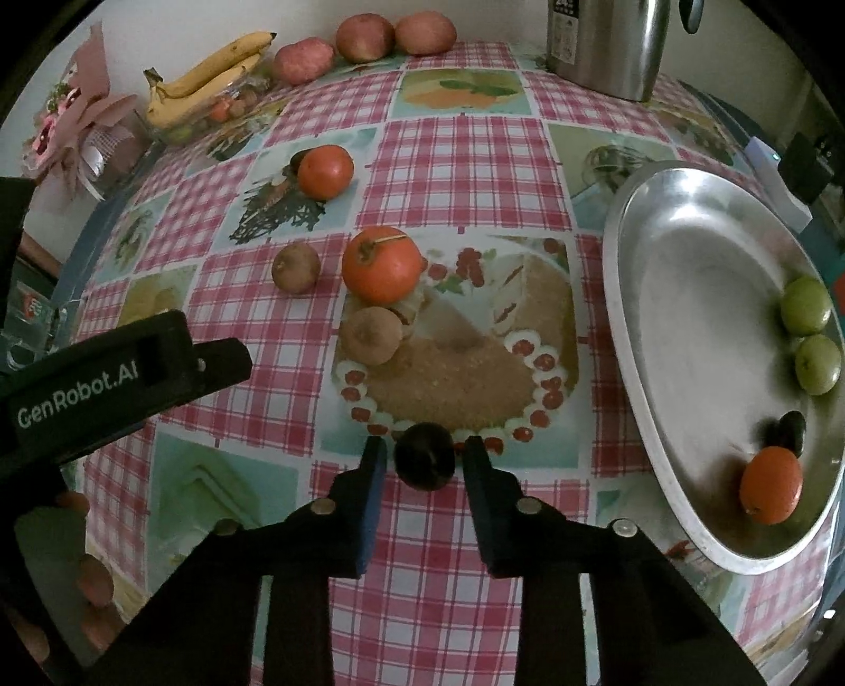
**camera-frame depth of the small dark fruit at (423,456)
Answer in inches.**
4.4 inches

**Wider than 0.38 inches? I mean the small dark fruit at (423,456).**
yes

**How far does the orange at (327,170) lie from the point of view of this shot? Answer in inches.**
6.4 inches

